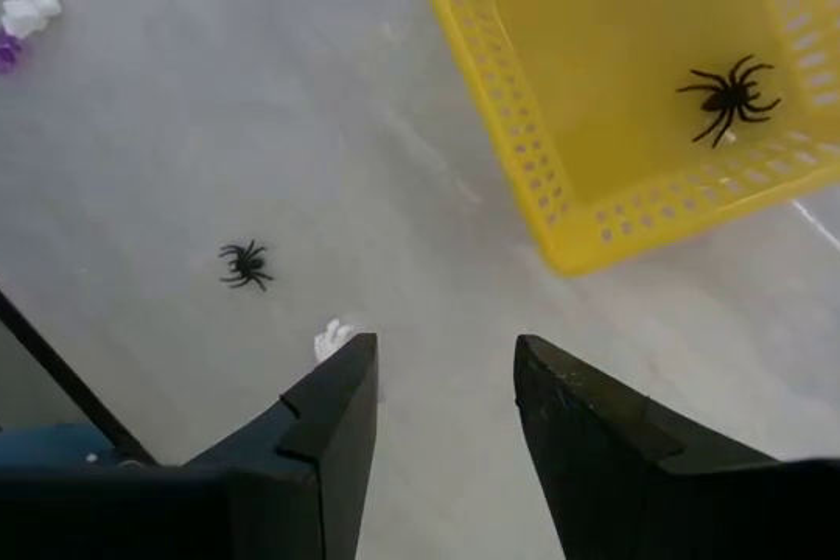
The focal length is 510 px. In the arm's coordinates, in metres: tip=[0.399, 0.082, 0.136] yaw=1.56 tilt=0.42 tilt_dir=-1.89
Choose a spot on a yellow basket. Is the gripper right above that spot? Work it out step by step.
Yellow basket: pixel (540, 185)
Spot straight below the gripper: (551, 255)
Error right in the image: about -0.001 m
Error up in the image: about 0.032 m
Image right, in the arm's axes = (cos(yaw), sin(yaw)) = (cos(1.56), sin(1.56)) = (0.011, 1.000)
Image up, in the arm's axes = (-sin(yaw), cos(yaw)) = (-1.000, 0.011)
Move = error right * image right + error up * image up = -0.001 * (0.011, 1.000) + 0.032 * (-1.000, 0.011) = (-0.032, -0.001) m
New position = tip + move = (0.399, 0.082) + (-0.032, -0.001) = (0.367, 0.081) m
Length of the move = sqrt((-0.032)^2 + (-0.001)^2) = 0.032 m
Lined up (within 0.02 m)? 0.032 >= 0.02, so no
